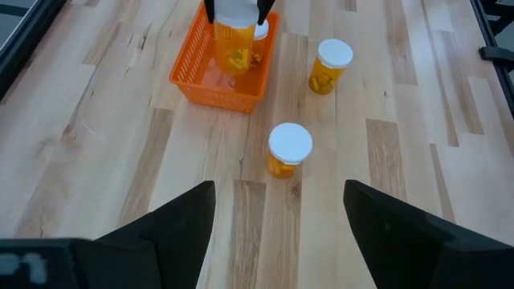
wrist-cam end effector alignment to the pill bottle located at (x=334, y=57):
84 mm to the right; 50 mm up
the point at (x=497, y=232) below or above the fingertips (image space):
below
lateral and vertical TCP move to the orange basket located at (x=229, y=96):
46 mm to the left; 6 mm up
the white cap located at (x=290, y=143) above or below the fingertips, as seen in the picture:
above
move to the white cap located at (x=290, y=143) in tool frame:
22 mm to the right; 33 mm down; 159 mm forward
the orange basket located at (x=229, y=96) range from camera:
307 mm
